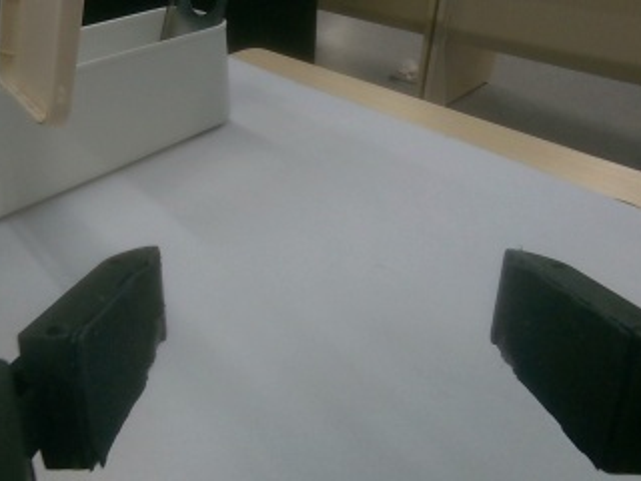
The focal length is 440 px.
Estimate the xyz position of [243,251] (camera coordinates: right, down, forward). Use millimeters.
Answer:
(-54, 8, 298)

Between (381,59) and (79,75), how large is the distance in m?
2.46

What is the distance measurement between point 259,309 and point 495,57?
2328 mm

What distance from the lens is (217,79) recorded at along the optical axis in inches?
15.51

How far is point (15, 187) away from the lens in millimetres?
309

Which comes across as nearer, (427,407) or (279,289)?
(427,407)

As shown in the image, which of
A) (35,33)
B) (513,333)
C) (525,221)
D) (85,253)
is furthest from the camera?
(525,221)

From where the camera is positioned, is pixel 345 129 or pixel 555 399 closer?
pixel 555 399

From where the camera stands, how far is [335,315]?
25.9 cm

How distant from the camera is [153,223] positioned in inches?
12.51

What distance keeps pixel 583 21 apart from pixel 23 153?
1.63 meters

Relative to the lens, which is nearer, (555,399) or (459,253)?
(555,399)

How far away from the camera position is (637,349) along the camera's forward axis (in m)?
0.07

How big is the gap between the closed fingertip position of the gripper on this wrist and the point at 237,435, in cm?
13.2

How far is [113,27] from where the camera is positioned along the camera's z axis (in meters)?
0.40

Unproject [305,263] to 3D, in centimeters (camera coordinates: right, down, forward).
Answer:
(-1.1, 1.5, 29.1)

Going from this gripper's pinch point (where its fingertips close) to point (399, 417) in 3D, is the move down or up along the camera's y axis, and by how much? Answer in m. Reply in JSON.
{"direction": "down", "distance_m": 0.079}

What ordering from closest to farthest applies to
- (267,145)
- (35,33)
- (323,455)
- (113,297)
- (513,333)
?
(113,297)
(513,333)
(323,455)
(35,33)
(267,145)

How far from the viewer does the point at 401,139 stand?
41.8 centimetres

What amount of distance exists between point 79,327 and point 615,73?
1740 mm

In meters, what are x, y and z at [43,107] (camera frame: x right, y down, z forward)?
(-0.150, -0.072, 0.223)

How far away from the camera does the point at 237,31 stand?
116.4 centimetres

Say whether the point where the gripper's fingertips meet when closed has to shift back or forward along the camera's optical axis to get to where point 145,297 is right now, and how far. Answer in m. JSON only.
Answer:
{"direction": "back", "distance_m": 0.030}

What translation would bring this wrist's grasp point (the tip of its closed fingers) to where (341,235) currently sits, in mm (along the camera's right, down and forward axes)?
(14, -10, 199)

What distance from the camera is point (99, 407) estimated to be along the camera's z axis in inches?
2.59

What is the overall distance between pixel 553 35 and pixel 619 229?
144.3cm
